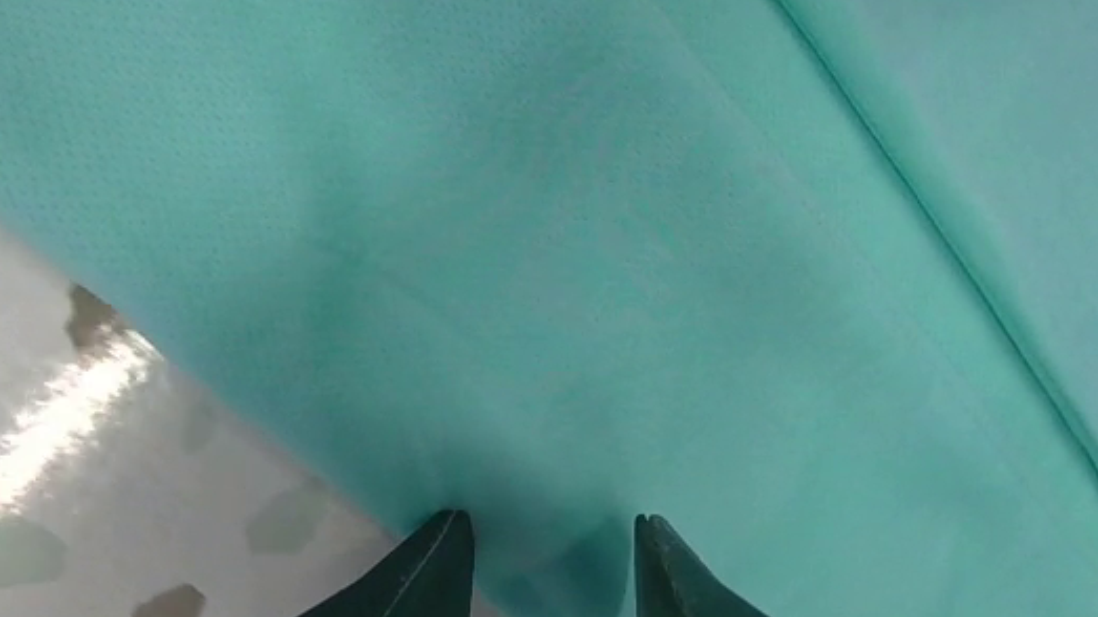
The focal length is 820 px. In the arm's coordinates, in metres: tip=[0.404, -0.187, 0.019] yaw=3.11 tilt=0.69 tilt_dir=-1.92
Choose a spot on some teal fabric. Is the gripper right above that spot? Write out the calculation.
Teal fabric: pixel (481, 179)
Spot straight below the gripper: (542, 517)
Offset right in the picture ≈ -0.011 m
Offset up in the picture ≈ 0.061 m
Picture right, in the arm's axes = (cos(yaw), sin(yaw)) = (cos(3.11), sin(3.11)) = (-1.000, 0.032)
Picture up, in the arm's axes = (-sin(yaw), cos(yaw)) = (-0.032, -1.000)
Move = offset right × picture right + offset up × picture up = -0.011 × (-1.000, 0.032) + 0.061 × (-0.032, -1.000) = (0.009, -0.061) m
Goal = tip + move = (0.404, -0.187) + (0.009, -0.061) = (0.413, -0.248) m
Length of the move = √(0.009² + (-0.061)²) = 0.062 m
Lined up (within 0.02 m)? 0.062 ≥ 0.02, so no
